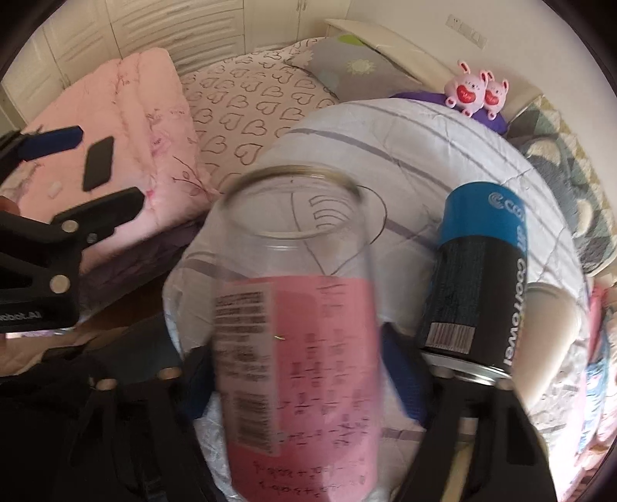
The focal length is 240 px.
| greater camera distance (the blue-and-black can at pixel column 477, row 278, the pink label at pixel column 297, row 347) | the blue-and-black can |
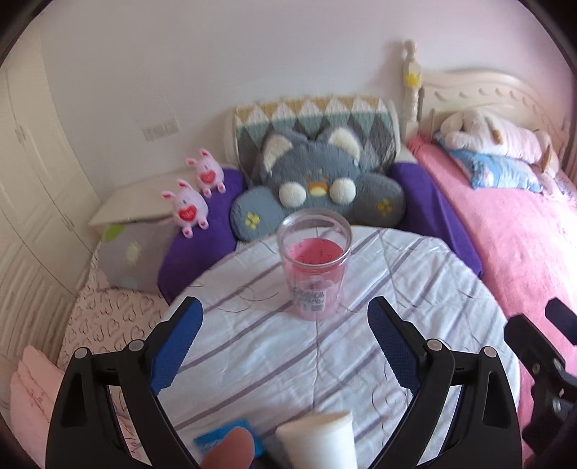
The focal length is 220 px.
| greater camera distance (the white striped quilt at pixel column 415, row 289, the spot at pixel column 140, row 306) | the spot at pixel column 140, row 306 |
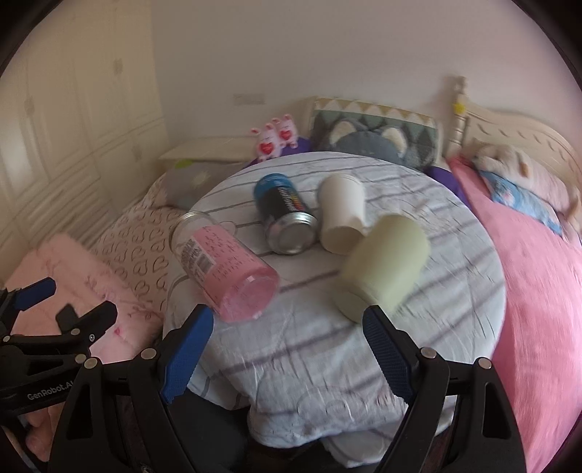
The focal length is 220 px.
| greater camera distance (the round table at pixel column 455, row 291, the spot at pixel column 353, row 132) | the spot at pixel column 353, row 132 |
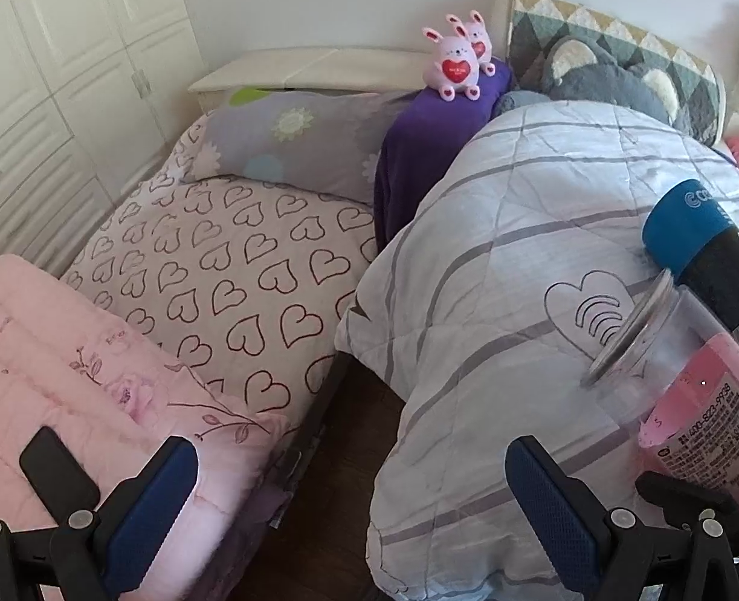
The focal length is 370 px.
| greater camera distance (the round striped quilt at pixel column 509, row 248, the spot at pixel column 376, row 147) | the spot at pixel column 376, row 147 |
